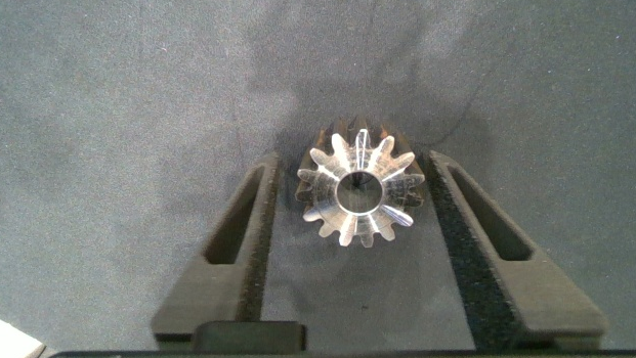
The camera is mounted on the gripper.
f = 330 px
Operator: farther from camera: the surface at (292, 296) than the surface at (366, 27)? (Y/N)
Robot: Y
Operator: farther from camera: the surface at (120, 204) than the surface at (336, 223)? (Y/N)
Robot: Y
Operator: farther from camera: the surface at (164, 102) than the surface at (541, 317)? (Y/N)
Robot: Y
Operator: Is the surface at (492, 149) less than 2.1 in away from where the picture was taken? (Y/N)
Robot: N
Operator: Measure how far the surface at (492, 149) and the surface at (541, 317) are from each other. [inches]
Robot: approx. 2.9 in
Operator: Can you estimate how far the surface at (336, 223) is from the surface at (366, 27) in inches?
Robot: approx. 2.6 in
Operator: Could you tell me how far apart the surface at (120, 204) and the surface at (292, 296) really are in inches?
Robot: approx. 3.4 in
